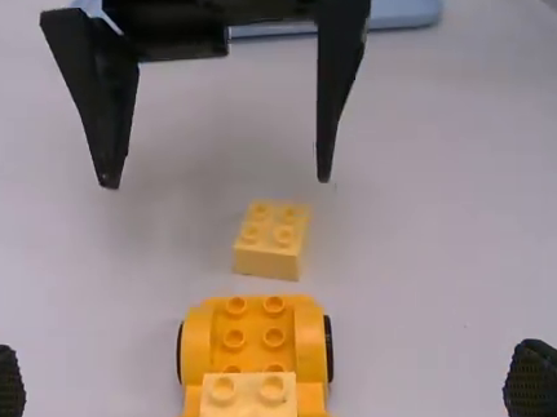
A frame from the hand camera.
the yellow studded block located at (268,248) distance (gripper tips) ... 149mm
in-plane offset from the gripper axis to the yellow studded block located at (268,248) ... right 2mm; down 61mm
